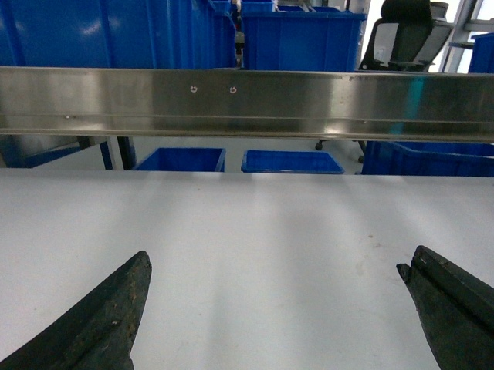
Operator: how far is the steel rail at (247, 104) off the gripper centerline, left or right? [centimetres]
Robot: Left 1.6 centimeters
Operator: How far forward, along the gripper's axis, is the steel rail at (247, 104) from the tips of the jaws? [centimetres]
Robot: Approx. 39.1 centimeters
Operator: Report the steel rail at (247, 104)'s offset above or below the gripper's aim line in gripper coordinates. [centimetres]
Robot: Down 5.2 centimeters
